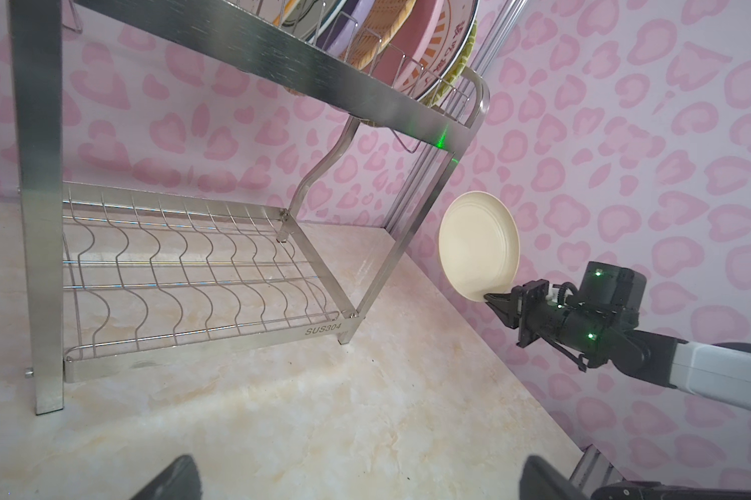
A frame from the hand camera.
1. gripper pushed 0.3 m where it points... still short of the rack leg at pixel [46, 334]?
no
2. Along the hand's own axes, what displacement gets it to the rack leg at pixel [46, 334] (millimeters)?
246 left, then 68 down, then 166 forward
